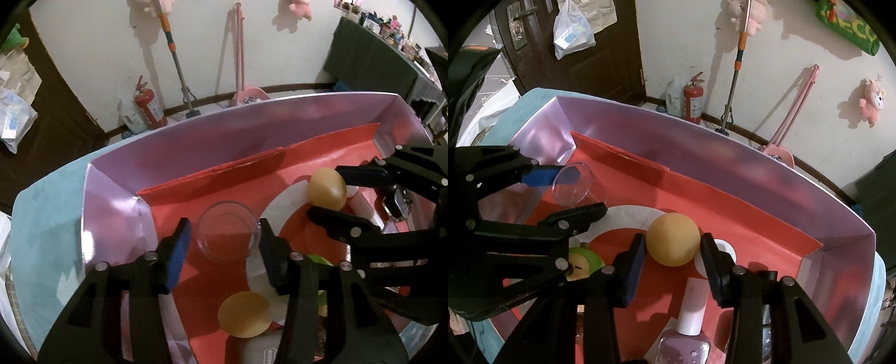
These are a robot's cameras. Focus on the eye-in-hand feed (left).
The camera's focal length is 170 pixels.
the pink-walled box at [224, 145] camera depth (cm) = 11.7
point [209, 326] camera distance (cm) = 9.8
true distance the pink-walled box at [224, 145] to point [305, 260] (cm) = 8.7
farther item, point [260, 228] vs point [224, 71] = point [224, 71]
farther one between point [305, 260] and point [213, 153] = point [213, 153]
point [243, 303] distance from viewpoint (cm) = 9.4
